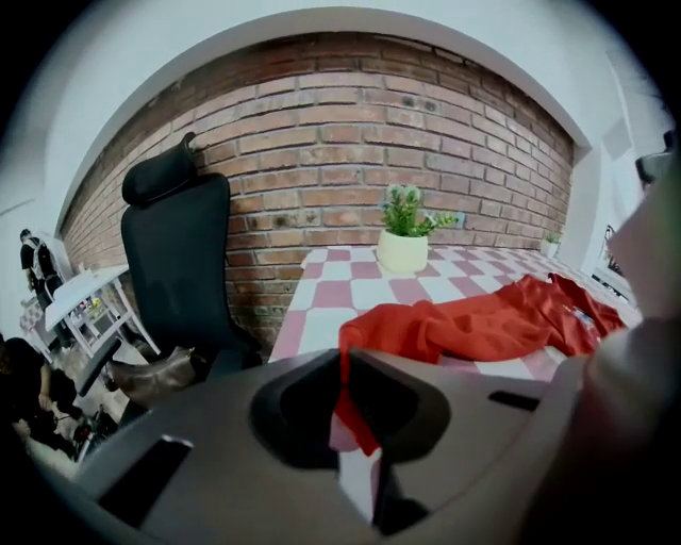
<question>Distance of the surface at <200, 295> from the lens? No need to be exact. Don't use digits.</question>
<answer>thirty-six centimetres</answer>
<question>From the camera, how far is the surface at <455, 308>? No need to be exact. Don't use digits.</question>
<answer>twenty-one centimetres</answer>
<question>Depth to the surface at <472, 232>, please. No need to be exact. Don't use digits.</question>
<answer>forty-nine centimetres</answer>
